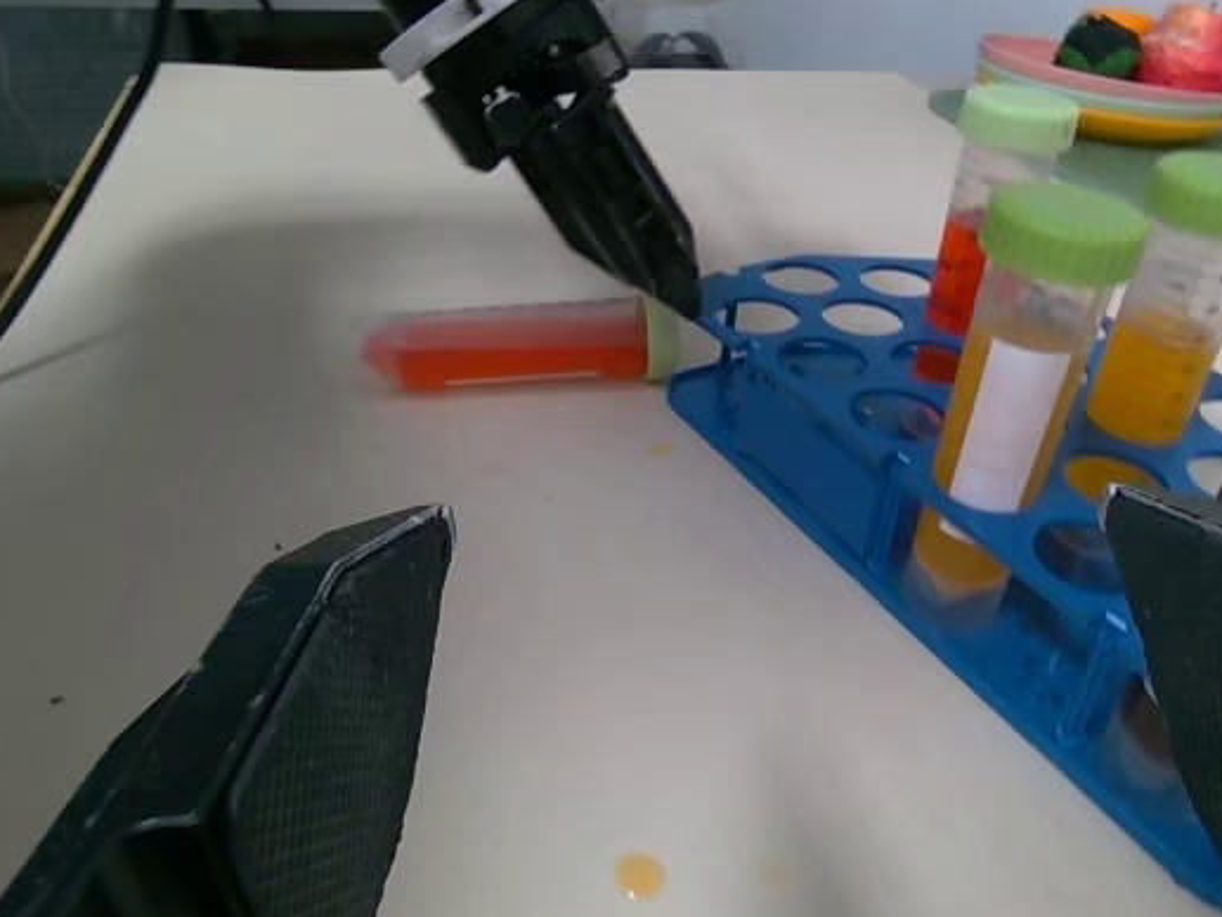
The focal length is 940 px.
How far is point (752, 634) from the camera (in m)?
0.257
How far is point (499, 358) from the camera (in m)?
0.334
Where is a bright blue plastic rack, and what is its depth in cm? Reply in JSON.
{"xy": [821, 414], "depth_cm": 27.1}
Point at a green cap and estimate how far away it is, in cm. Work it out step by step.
Location: (1057, 232)
Edge pixels: (988, 214), (1141, 256)
Size in pixels = √((1141 - 988)² + (256 - 214)²) = 159 px
Real size ≈ 3.3 cm
Depth = focal length × real size / size in pixels = 940 × 3.3 / 159 = 19.5 cm
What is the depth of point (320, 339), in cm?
36.6
